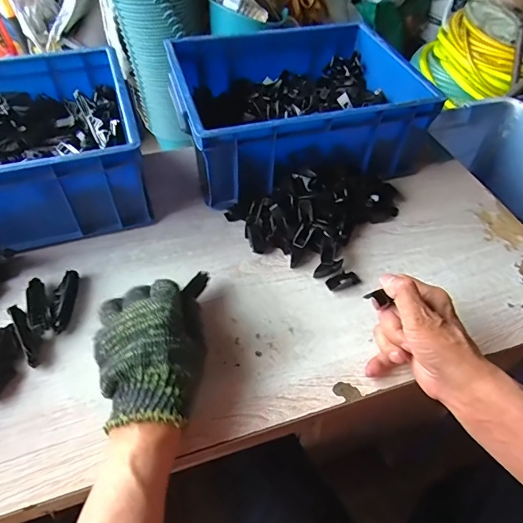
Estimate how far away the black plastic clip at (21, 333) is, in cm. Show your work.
Opposite edges: (11, 306), (38, 365)
Real size ≈ 6.8 cm
Size in pixels = √((38 − 11)² + (365 − 306)²) = 65 px
Focal length ≈ 410 px
Depth = focal length × real size ÷ size in pixels = 410 × 6.8 ÷ 65 = 42.9 cm
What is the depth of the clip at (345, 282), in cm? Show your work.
Opposite edges: (326, 286), (357, 275)
Real size ≈ 4.0 cm
Size in pixels = √((357 − 326)² + (286 − 275)²) = 33 px
Depth = focal length × real size ÷ size in pixels = 410 × 4.0 ÷ 33 = 49.7 cm
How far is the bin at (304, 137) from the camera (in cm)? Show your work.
Opposite edges: (193, 143), (441, 94)
Real size ≈ 39.4 cm
Size in pixels = √((441 − 193)² + (143 − 94)²) = 253 px
Depth = focal length × real size ÷ size in pixels = 410 × 39.4 ÷ 253 = 63.8 cm
